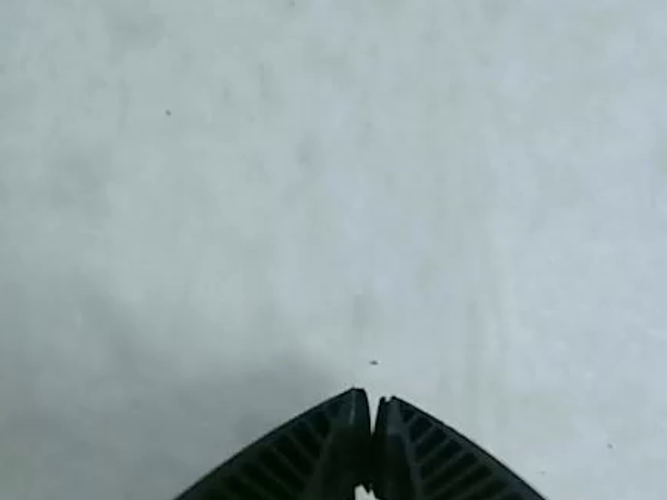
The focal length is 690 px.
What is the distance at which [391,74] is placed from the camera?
149 millimetres

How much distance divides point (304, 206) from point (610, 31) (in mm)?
81

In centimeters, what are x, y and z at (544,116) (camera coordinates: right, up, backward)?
(4.6, 2.9, -15.2)

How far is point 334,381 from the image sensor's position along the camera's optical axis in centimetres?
13.9

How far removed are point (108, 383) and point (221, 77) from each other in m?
0.064

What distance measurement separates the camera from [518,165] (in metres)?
0.149

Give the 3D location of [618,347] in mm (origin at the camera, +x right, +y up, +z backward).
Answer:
(62, -21, -146)

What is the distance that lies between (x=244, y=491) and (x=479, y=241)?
0.074m

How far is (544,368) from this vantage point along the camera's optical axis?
0.473 ft

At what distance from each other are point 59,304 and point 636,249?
0.119 metres

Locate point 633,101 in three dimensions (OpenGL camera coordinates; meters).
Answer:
(0.068, 0.034, -0.154)

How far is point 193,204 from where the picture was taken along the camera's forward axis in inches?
5.56

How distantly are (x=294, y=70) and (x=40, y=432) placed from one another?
0.279ft

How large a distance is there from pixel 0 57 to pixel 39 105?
11 millimetres

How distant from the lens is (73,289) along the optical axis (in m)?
0.137

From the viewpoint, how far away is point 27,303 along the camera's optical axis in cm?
13.5

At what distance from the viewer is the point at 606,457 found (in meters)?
0.143

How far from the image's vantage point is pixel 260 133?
0.144 m
